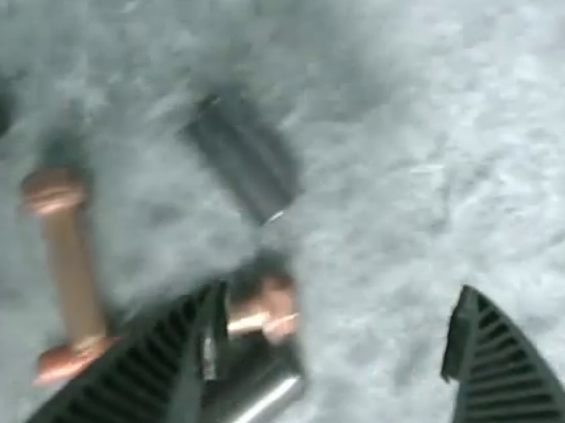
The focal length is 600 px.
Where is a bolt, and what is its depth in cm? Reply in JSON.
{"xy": [269, 311], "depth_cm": 16.5}
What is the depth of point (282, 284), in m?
0.169
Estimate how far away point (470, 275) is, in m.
0.181
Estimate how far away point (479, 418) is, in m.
0.090
